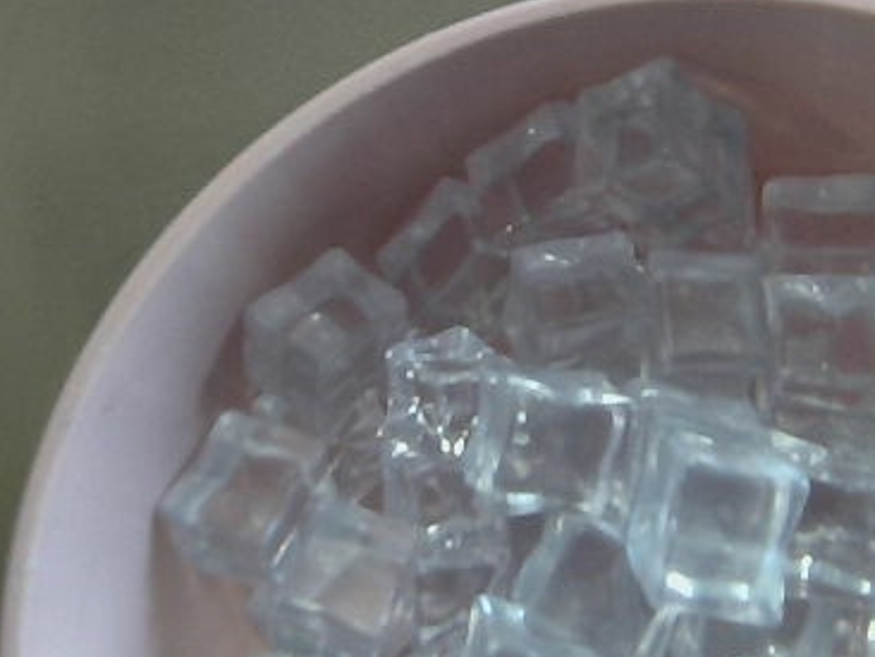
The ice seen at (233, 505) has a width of 2.2cm.
